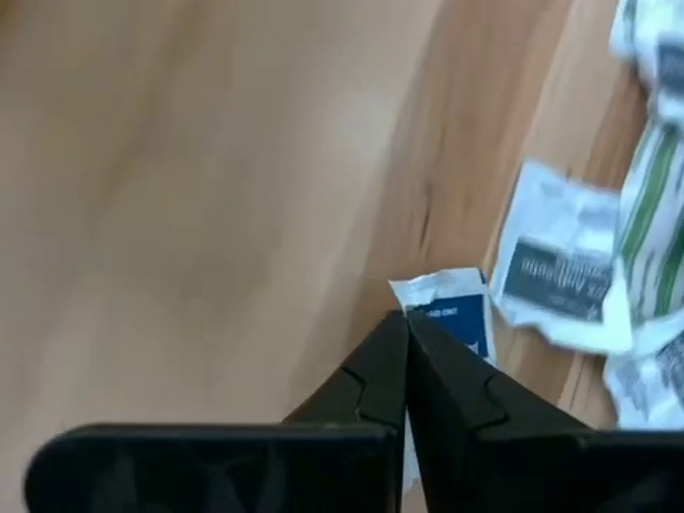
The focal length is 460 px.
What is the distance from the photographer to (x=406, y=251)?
0.474 feet

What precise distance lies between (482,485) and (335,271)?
0.292 ft

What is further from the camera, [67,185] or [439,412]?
[67,185]

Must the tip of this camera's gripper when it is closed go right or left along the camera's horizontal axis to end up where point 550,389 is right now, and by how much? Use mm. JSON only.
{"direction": "right", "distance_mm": 55}

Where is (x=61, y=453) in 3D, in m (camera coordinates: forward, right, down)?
(0.035, -0.021, 0.015)

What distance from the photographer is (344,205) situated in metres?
0.141

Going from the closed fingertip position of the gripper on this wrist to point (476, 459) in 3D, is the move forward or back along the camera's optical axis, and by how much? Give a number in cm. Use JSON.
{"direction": "back", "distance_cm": 5.0}

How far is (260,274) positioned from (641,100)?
0.495 ft

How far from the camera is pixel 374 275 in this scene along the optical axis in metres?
0.142

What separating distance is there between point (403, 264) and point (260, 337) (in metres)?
0.049

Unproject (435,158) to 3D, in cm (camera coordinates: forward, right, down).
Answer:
(14.8, 3.0, -3.1)

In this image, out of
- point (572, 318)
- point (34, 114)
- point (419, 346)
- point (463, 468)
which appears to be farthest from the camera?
point (572, 318)

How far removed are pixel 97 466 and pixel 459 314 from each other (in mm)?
123

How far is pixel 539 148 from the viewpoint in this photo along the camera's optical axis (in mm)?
155

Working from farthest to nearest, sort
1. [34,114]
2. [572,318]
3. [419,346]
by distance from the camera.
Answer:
[572,318] > [34,114] > [419,346]

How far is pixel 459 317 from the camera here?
145 millimetres

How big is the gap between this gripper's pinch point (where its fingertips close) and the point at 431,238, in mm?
47

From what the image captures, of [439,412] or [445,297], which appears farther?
[445,297]

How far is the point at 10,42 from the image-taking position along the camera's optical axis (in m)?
0.126

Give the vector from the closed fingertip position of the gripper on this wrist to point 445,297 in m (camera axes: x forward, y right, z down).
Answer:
(0.036, 0.017, -0.007)

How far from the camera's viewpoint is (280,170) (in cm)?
13.8

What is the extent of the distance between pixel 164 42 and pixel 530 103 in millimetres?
117

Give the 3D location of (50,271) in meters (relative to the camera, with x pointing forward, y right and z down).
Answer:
(0.125, -0.077, 0.004)

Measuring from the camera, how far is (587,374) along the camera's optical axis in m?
0.155

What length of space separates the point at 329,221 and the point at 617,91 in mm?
117

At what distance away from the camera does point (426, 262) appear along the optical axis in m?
0.145
